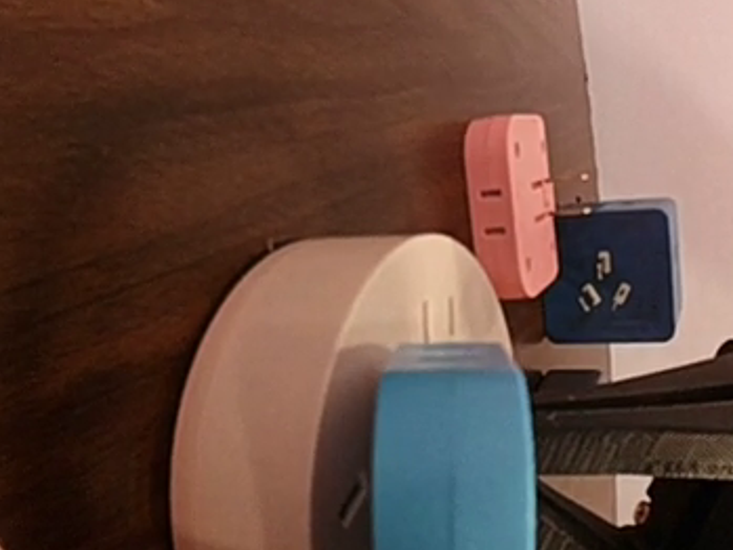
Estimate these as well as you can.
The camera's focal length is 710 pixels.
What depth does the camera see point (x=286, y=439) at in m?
It's roughly 0.10 metres from the lens.

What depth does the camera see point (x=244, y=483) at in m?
It's roughly 0.10 metres from the lens.

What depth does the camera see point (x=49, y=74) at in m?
It's roughly 0.09 metres from the lens.

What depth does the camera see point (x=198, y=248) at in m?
It's roughly 0.12 metres from the lens.

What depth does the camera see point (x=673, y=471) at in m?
It's roughly 0.11 metres from the lens.

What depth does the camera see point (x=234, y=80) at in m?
It's roughly 0.13 metres from the lens.

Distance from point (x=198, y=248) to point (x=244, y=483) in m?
Around 0.04 metres.

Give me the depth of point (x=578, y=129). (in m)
Close to 0.40 metres.

